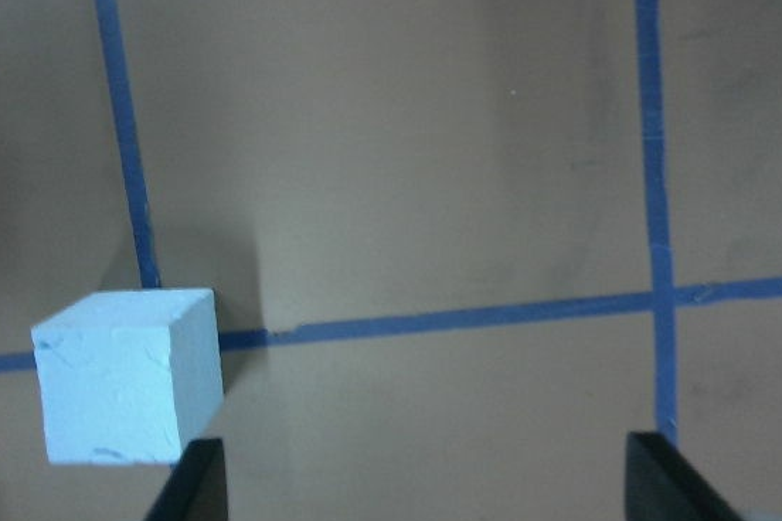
I'm curious how wide the block @ [129, 368] is. Measure in centimetres. ~8.0 centimeters
Tell me the distance from the viewpoint to the block @ [129, 368]. Measure in centimetres. ~26.7 centimeters
